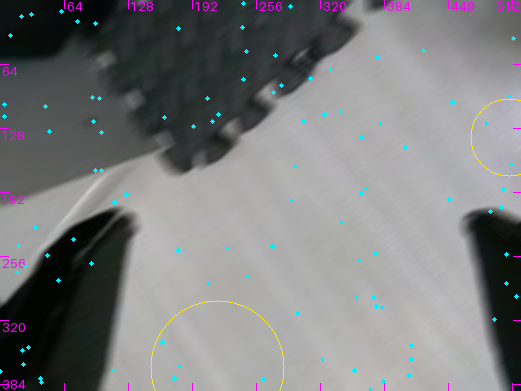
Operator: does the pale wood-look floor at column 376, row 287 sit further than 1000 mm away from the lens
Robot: nope
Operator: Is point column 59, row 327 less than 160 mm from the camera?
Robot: yep
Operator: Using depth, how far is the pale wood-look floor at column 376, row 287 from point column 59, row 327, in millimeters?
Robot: 508 mm or so.
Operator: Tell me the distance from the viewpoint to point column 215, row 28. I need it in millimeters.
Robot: 529 mm or so.
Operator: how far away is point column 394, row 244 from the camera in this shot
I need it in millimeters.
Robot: About 538 mm.
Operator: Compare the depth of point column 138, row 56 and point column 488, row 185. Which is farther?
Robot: The farther one is point column 138, row 56.
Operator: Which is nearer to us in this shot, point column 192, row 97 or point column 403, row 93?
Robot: That would be point column 403, row 93.
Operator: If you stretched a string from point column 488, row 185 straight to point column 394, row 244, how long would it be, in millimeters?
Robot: ~103 mm
